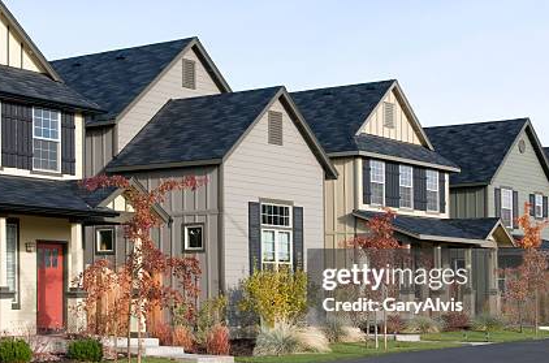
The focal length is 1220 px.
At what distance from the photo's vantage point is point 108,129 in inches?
1482

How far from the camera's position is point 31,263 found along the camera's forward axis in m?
29.9

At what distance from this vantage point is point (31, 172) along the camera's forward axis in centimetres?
3056

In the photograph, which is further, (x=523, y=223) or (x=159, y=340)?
(x=523, y=223)

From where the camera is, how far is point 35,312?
98.6ft

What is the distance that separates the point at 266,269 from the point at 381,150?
9838 millimetres

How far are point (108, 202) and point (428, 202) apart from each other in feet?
68.3

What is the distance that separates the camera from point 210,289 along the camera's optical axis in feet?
115

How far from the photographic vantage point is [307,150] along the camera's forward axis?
129 feet

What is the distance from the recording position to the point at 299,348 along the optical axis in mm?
30227

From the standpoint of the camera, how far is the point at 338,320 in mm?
35959

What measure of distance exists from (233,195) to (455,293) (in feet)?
49.4

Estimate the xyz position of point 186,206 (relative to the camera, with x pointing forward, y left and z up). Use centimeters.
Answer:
(3587, 259, -73)

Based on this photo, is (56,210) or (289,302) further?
(289,302)

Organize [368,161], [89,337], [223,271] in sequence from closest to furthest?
1. [89,337]
2. [223,271]
3. [368,161]

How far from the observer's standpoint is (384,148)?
45.2 metres

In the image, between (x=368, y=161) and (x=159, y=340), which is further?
(x=368, y=161)

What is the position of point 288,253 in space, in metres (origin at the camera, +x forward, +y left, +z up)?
(38.00, -0.43, -2.24)

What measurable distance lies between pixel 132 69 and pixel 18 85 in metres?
10.3

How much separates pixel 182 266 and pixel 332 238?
19.2 metres

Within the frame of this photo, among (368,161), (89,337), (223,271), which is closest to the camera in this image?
(89,337)

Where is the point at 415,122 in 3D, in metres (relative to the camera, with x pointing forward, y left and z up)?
(48.31, -5.57, 2.31)

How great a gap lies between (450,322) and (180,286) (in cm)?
1191
